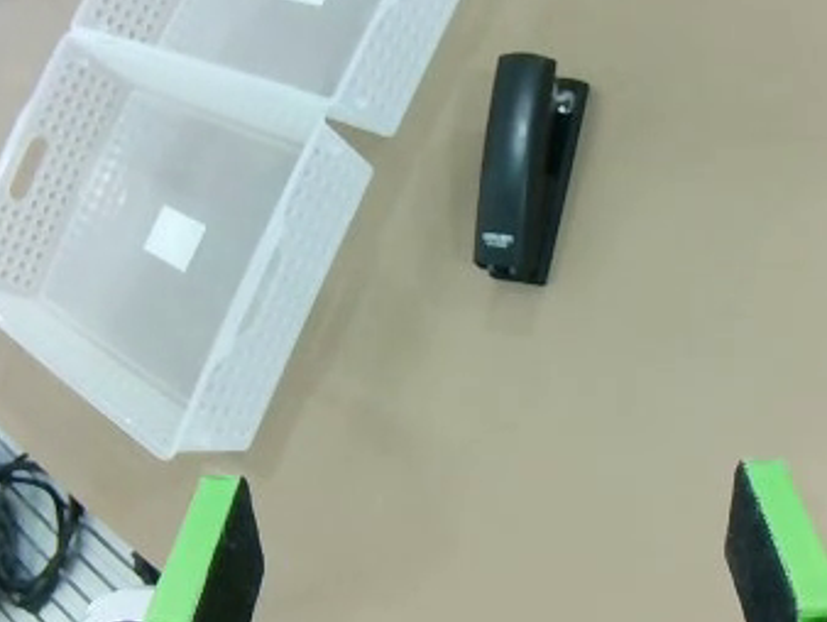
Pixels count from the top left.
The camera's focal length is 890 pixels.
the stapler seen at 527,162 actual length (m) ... 0.117
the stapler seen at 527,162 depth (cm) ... 44.8
